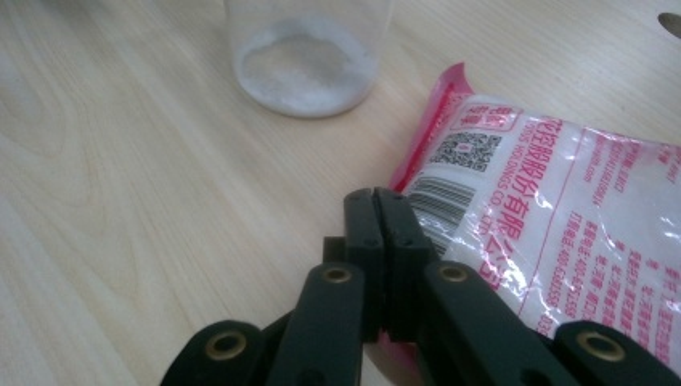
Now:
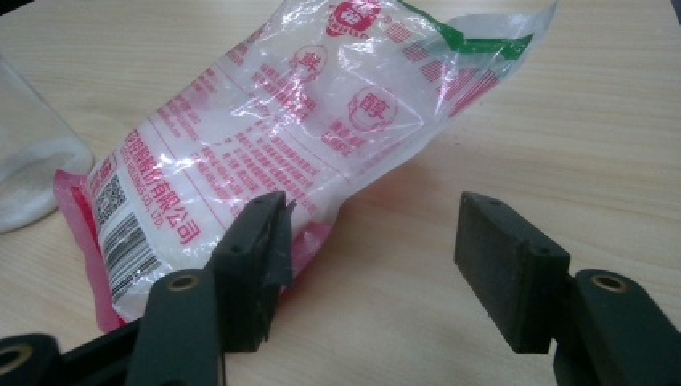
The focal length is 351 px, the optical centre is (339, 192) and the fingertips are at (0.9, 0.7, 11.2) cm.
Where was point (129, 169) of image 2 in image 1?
[515, 149]
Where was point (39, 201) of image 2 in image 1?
[321, 97]
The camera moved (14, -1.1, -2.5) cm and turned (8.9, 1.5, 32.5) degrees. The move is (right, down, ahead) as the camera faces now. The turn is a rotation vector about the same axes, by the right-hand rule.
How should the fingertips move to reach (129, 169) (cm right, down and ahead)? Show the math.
In image 1: (515, 149)
Lens distortion: small
Corrected for the turn = (515, 149) rotated by (-8.9, -1.5, -32.5) degrees = (466, 119)
Disparity in x = 466 - 129 = 337 px
Pixels from centre = 466 - 339 = 127 px
Depth = (focal length * move right - pixels from centre * move ahead) / disparity = (351 * 14 - 127 * (-2.5)) / 337 = (4914 - (-317.5)) / 337 = 5231.5 / 337 = 15.5 cm
Right of the camera = (x - centre x) * depth / focal length = (129 - 339) * 15.5 / 351 = -9.3 cm
Down from the camera = (y - centre y) * depth / focal length = (169 - 192) * 15.5 / 351 = -1.0 cm
Offset = (right, down, depth) - fingertips = (-9.3, -1.0, 15.5) - (0.9, 0.7, 11.2) = (-10.2, -1.7, 4.3) cm
Between the fingers? no
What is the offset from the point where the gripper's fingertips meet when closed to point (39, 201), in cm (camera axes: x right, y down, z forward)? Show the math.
In image 1: (321, 97)
Lens distortion: small
Corrected for the turn = (321, 97) rotated by (-8.9, -1.5, -32.5) degrees = (280, 177)
Disparity in x = 280 - 39 = 241 px
Pixels from centre = 280 - 339 = -59 px
Depth = (focal length * move right - pixels from centre * move ahead) / disparity = (351 * 14 - (-59) * (-2.5)) / 241 = (4914 - 147.5) / 241 = 4766.5 / 241 = 19.8 cm
Right of the camera ≈ -17.2 cm
Down from the camera ≈ 0.5 cm
Offset = (right, down, depth) - fingertips = (-17.2, 0.5, 19.8) - (0.9, 0.7, 11.2) = (-18.1, -0.2, 8.6) cm
Between the fingers? no
